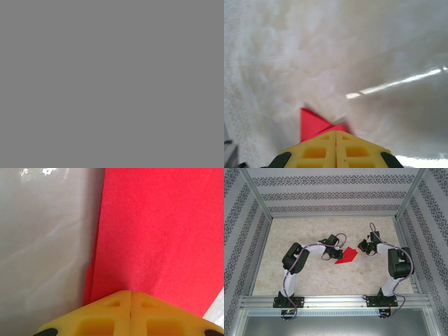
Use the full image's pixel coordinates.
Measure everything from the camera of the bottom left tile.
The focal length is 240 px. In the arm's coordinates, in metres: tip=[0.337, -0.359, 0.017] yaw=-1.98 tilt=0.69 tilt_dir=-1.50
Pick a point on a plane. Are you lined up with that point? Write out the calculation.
Plane: pixel (181, 191)
Spot straight below the gripper: (128, 302)
Offset right in the picture: about 0.025 m
Offset up in the picture: about 0.043 m
Picture right, in the arm's axes = (cos(yaw), sin(yaw)) = (cos(-1.98), sin(-1.98)) = (-0.398, -0.917)
Picture up, in the arm's axes = (-sin(yaw), cos(yaw)) = (0.917, -0.398)
Move = offset right * picture right + offset up * picture up = 0.025 * (-0.398, -0.917) + 0.043 * (0.917, -0.398) = (0.029, -0.040) m
New position = tip + move = (0.337, -0.359) + (0.029, -0.040) = (0.366, -0.399) m
Distance to move = sqrt(0.029^2 + (-0.040)^2) = 0.049 m
Lined up (within 0.02 m)? 0.049 >= 0.02, so no
